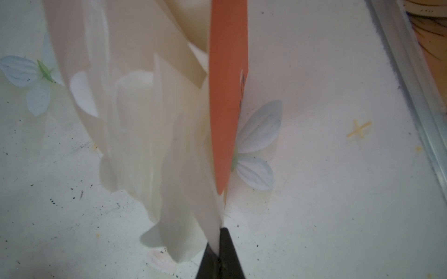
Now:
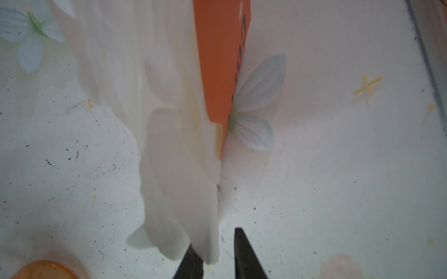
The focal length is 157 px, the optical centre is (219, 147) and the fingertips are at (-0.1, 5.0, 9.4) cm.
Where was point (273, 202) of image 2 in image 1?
[275, 239]
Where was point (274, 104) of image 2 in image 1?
[273, 145]
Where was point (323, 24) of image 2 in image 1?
[314, 73]
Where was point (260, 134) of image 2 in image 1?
[260, 174]
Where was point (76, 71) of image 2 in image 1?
[83, 117]
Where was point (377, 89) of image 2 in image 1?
[367, 132]
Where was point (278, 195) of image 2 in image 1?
[280, 232]
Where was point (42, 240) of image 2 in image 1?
out of view
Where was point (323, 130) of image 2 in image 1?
[320, 170]
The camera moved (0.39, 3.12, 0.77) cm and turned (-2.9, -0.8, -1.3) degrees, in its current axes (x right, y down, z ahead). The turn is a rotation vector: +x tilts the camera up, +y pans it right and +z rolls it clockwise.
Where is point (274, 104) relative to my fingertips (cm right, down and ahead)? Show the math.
Same point in image 1: (273, 145)
Lens distortion: small
Without the rotation = (273, 145) rotated by (2.9, 0.8, 1.3) degrees = (276, 138)
Shift in y = 138 - 104 = 34 px
Pixels from centre = 138 - 147 = -9 px
Depth = (focal length * move down - pixels from centre * move ahead) / shift = (157 * 3.12 - (-9) * 0.77) / 34 = (489.84 - (-6.93)) / 34 = 496.77 / 34 = 14.6 cm
Right of the camera ~ 5.2 cm
Down from the camera ~ -3.8 cm
From the fingertips = (right, down, depth) - fingertips = (5.2, -3.8, 14.6) - (-0.1, 5.0, 9.4) = (5.3, -8.8, 5.2) cm
Between the fingers? no
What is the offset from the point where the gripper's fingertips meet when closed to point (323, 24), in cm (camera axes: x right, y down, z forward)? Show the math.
Same point in image 1: (314, 73)
Lens distortion: small
Without the rotation = (314, 73) rotated by (2.9, 0.8, 1.3) degrees = (321, 65)
Shift in y = 65 - 24 = 41 px
Pixels from centre = 65 - 147 = -82 px
Depth = (focal length * move down - pixels from centre * move ahead) / shift = (157 * 3.12 - (-82) * 0.77) / 41 = (489.84 - (-63.14)) / 41 = 552.98 / 41 = 13.5 cm
Right of the camera ~ 9.0 cm
Down from the camera ~ -10.0 cm
From the fingertips = (right, down, depth) - fingertips = (9.0, -10.0, 13.5) - (-0.1, 5.0, 9.4) = (9.1, -15.0, 4.1) cm
Between the fingers? no
